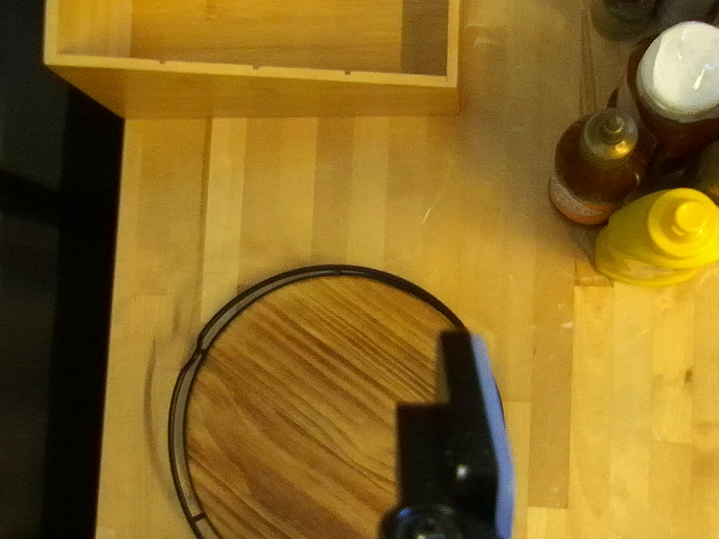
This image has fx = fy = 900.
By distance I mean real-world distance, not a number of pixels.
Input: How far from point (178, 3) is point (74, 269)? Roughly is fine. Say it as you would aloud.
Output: three hundred forty-seven millimetres
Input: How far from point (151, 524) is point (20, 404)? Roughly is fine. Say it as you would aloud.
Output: two hundred forty-five millimetres
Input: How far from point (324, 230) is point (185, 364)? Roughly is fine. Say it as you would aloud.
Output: one hundred forty-six millimetres
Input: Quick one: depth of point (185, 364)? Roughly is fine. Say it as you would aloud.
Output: six hundred sixty-three millimetres
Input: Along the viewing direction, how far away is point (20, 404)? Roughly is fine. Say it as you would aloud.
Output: eight hundred fifty-two millimetres
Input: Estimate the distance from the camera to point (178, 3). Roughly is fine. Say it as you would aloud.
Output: seven hundred eighteen millimetres
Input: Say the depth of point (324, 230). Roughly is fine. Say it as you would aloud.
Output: six hundred eighty-nine millimetres
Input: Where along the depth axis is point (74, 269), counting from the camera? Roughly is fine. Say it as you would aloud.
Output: nine hundred forty-six millimetres
